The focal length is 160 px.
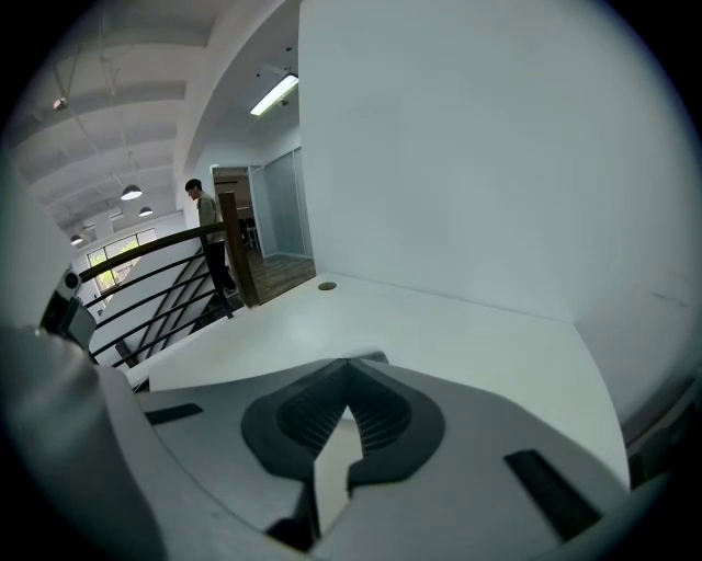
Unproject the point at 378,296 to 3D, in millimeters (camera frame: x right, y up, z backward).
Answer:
(82, -51, -448)

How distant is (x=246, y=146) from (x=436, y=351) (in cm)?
548.2

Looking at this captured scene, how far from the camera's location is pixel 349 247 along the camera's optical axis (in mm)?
540

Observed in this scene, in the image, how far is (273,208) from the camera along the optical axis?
4394mm

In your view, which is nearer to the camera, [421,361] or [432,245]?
[421,361]

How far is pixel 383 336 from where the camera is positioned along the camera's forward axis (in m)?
0.31

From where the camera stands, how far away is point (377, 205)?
430 mm

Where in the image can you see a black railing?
(155, 270)

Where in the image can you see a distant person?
[202,214]

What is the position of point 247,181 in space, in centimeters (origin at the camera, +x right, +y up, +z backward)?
(-305.3, 290.9, -407.9)

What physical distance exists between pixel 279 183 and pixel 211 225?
11.314 ft

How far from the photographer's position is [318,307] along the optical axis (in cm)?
42.2

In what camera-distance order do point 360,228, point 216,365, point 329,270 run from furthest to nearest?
point 329,270 > point 360,228 > point 216,365

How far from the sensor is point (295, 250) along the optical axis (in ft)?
14.83

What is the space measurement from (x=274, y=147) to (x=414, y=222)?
4828mm

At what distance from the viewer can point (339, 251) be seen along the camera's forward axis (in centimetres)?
57.1

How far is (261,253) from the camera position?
16.347ft

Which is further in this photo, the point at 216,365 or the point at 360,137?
the point at 360,137

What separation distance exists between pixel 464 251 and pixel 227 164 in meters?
5.25
